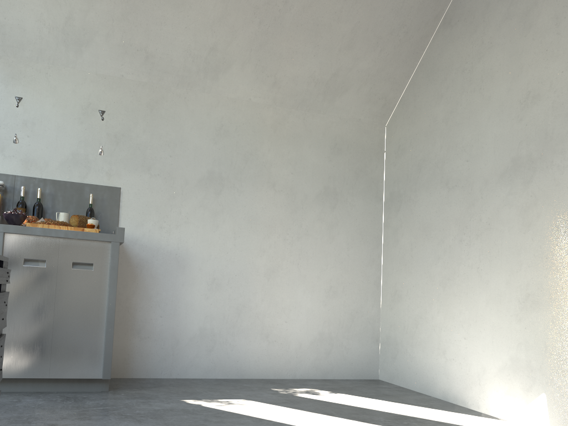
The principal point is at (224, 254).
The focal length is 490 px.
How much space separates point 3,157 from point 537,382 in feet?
12.6

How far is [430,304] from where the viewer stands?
12.6ft

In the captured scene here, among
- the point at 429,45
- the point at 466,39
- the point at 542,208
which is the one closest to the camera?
the point at 542,208

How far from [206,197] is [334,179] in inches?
47.9

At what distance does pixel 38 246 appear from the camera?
3.10 metres

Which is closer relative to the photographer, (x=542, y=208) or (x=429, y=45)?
(x=542, y=208)

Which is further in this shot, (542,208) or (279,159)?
(279,159)

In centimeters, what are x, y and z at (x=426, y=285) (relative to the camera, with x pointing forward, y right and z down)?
(391, 163, 25)

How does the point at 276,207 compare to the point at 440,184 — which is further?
the point at 276,207

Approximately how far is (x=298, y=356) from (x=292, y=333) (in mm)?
208

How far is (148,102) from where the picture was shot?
3.92 meters

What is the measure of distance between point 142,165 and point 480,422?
2964 millimetres

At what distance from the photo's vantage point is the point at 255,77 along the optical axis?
4.04 m

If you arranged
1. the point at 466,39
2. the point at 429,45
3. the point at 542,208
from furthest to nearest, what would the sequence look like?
1. the point at 429,45
2. the point at 466,39
3. the point at 542,208

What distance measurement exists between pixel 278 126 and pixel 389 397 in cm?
240

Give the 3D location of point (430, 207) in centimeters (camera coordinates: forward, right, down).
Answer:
(392, 167, -38)

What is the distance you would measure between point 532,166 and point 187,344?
272cm

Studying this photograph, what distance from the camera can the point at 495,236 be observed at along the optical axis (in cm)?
330

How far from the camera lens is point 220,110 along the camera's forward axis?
13.4ft

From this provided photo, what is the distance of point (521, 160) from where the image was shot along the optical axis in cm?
314

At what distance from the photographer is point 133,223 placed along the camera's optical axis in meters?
3.83

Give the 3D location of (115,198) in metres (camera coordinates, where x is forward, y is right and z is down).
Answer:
(3.79, -0.84, -0.43)

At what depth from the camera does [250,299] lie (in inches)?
161
